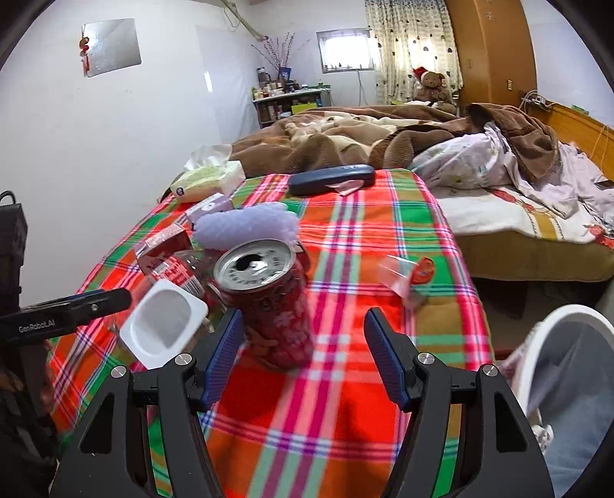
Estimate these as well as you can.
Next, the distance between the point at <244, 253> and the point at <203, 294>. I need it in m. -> 0.086
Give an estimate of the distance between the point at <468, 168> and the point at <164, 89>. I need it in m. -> 1.659
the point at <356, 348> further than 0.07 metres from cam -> yes
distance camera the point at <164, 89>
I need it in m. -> 1.047
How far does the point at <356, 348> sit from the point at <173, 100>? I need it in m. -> 1.709
